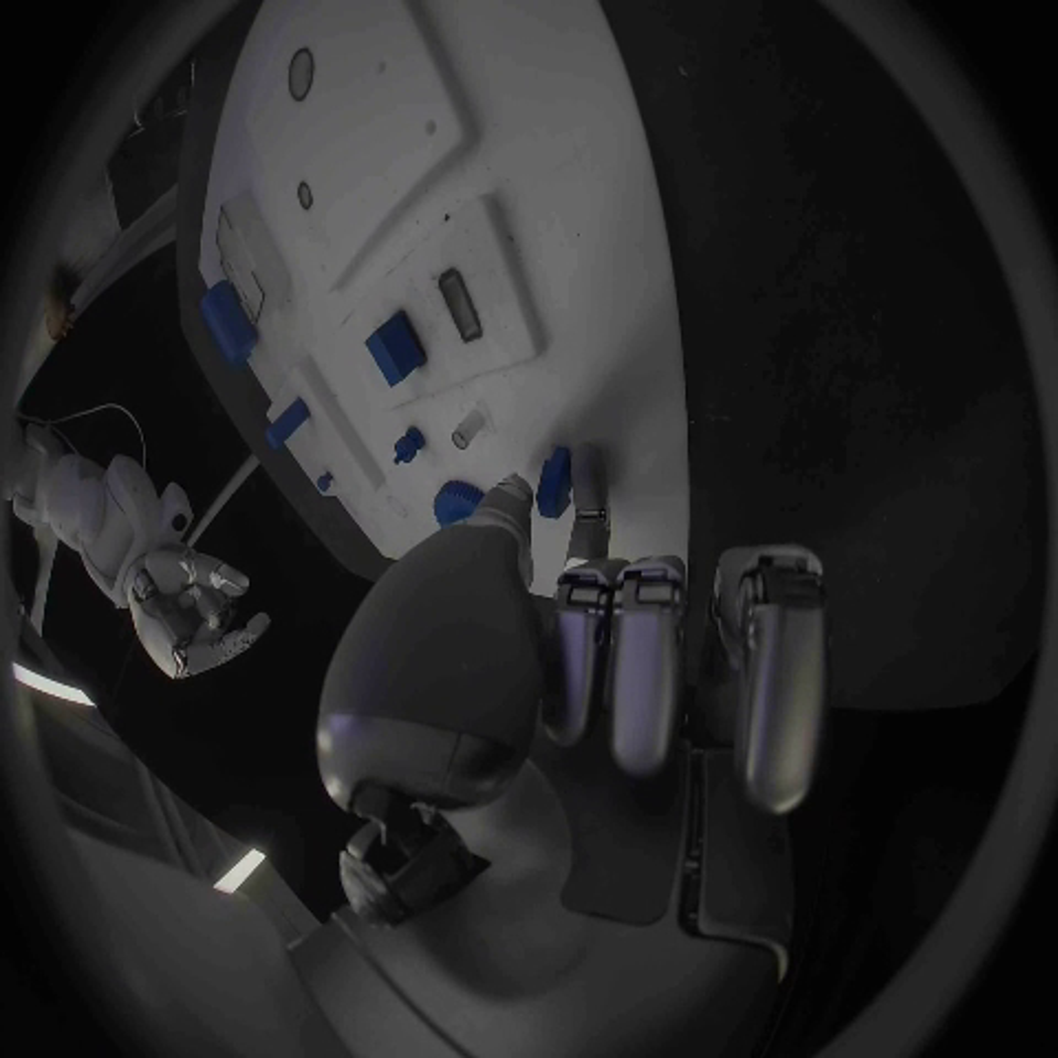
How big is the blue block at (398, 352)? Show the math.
Actual size ≈ 2.1 cm
Opposite edges: (383, 325), (409, 372)
Size in the image = √((409 − 383)² + (372 − 325)²) = 54 px
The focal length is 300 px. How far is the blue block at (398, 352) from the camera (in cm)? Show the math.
Distance from the camera = focal length × actual size ÷ size in the image = 300 × 2.1 ÷ 54 = 11.7 cm
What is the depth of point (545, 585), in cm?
24.2
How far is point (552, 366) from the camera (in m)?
0.12
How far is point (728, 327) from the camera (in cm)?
8.5
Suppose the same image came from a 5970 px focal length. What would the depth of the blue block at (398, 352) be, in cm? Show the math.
Distance from the camera = focal length × actual size ÷ size in the image = 5970 × 2.1 ÷ 54 = 232.2 cm
